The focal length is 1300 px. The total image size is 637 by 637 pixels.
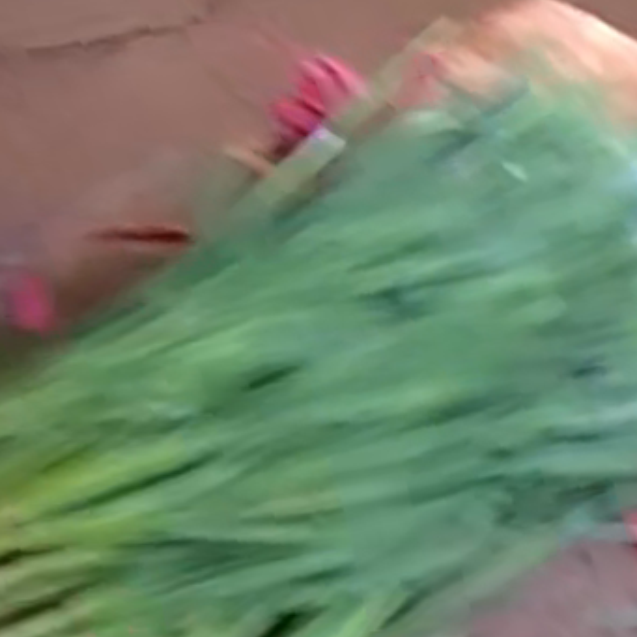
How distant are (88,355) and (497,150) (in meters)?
0.222

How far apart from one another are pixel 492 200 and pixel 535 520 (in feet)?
0.532

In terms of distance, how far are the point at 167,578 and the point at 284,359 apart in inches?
3.85

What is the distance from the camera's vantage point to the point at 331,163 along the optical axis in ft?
1.919

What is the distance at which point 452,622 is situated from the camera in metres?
0.470

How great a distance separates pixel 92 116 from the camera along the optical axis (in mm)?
1297

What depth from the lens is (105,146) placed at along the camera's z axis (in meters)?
1.270

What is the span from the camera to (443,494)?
1.560 ft

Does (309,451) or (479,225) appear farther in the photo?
(479,225)

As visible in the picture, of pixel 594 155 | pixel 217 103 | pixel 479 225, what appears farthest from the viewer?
pixel 217 103

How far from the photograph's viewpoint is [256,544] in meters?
0.454

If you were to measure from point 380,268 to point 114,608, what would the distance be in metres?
0.181

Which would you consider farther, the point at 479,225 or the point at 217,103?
the point at 217,103

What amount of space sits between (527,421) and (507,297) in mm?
67

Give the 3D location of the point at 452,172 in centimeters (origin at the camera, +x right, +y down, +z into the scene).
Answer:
(6.1, -6.5, 59.0)

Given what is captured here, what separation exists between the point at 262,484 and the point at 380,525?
4.5 centimetres

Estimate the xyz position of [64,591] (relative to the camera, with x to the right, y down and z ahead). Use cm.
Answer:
(-8.4, 9.1, 43.7)

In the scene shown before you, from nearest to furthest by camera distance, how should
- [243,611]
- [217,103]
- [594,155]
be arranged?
[243,611] → [594,155] → [217,103]

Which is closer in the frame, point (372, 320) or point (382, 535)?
point (382, 535)

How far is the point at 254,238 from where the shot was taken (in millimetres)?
545

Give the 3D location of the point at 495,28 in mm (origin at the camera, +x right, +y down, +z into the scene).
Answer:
(108, -173, 800)

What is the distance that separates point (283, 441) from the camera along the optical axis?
0.475 metres

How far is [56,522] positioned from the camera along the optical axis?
0.444 metres
